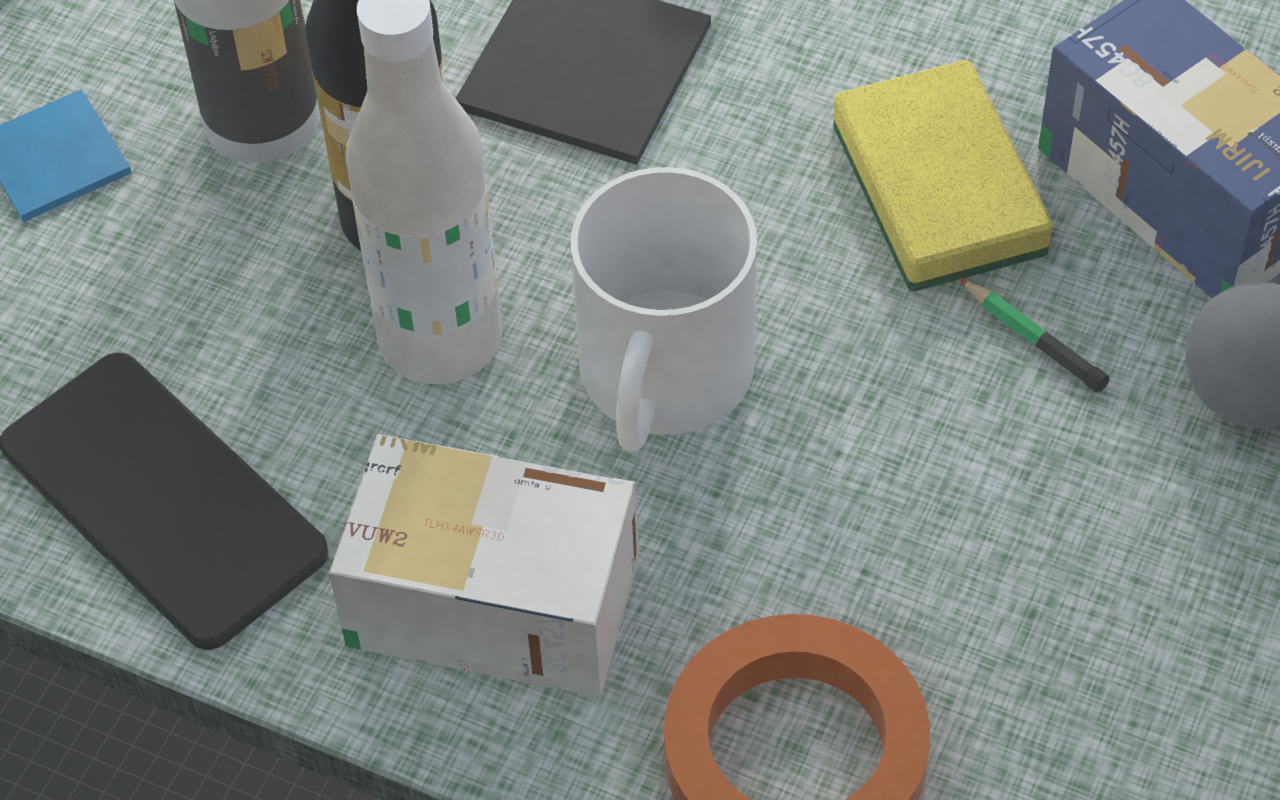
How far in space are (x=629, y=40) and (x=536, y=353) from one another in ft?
0.64

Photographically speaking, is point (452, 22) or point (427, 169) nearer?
point (427, 169)

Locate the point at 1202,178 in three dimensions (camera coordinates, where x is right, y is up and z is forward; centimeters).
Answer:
(25.9, 10.2, 129.9)

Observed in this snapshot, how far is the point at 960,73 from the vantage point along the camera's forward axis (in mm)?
1401

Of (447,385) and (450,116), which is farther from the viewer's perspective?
(447,385)

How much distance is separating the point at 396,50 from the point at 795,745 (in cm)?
34.4

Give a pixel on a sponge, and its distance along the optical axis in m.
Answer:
(941, 175), 1.365 m

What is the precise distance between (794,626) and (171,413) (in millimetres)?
314

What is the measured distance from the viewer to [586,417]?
1321 mm

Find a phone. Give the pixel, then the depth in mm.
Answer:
(164, 500), 1291 mm

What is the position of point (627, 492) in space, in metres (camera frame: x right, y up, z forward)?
(-0.005, -0.040, 1.219)

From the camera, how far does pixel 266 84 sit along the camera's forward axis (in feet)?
4.48

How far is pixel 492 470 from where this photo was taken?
4.026ft

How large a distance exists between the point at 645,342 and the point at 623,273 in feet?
0.32

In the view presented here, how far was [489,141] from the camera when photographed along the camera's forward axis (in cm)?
141.5

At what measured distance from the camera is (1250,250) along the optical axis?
1.31m

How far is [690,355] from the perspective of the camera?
4.145 feet

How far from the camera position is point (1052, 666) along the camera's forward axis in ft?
4.07

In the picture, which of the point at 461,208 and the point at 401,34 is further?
the point at 461,208
